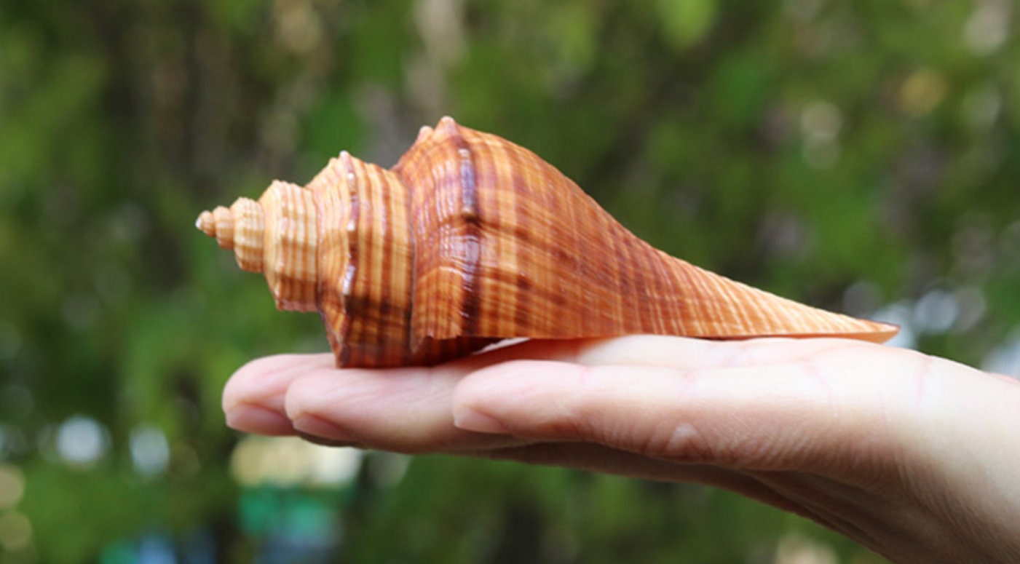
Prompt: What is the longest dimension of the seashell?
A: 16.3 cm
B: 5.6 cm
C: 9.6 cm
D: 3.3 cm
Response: A

